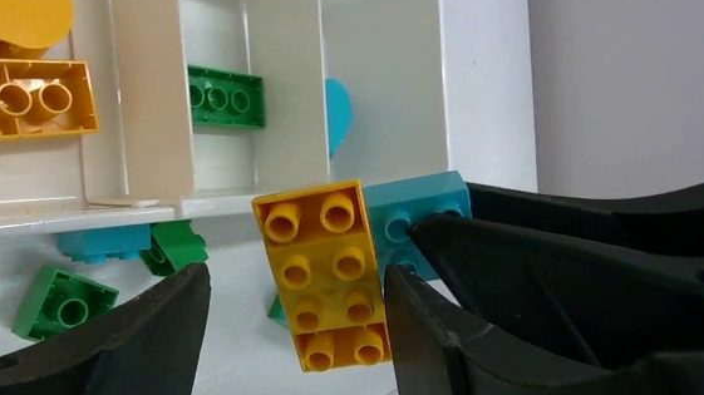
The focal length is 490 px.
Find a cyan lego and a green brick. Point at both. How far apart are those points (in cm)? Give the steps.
Cyan lego: pixel (92, 246), depth ≈ 21.4 cm
Green brick: pixel (226, 98), depth ≈ 27.9 cm
Gap in the image plane ≈ 9.3 cm
Depth gap = 27.9 − 21.4 = 6.5 cm
Straight-line distance = √(gap in the image plane² + depth gap²) = √(9.3² + 6.5²) = 11.3 cm
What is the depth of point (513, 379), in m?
0.064
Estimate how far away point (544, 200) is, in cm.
17.5
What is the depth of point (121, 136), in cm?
24.8
